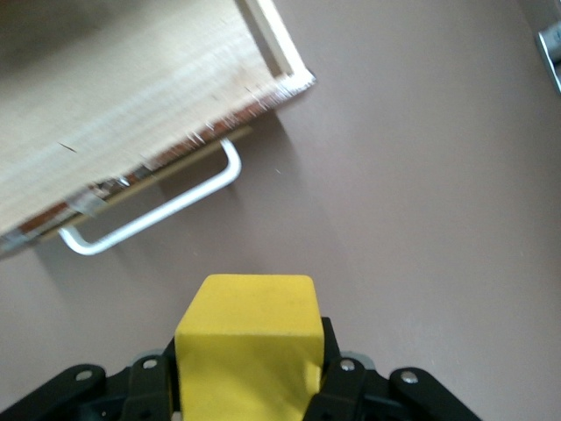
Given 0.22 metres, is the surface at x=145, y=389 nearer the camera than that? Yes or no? Yes.
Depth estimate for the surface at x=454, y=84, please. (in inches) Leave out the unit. 16.9
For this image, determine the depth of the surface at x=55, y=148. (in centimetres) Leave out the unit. 30.8
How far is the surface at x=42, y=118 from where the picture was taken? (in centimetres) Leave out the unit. 30.4
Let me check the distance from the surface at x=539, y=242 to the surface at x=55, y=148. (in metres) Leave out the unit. 0.579
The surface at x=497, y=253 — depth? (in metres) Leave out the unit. 0.450
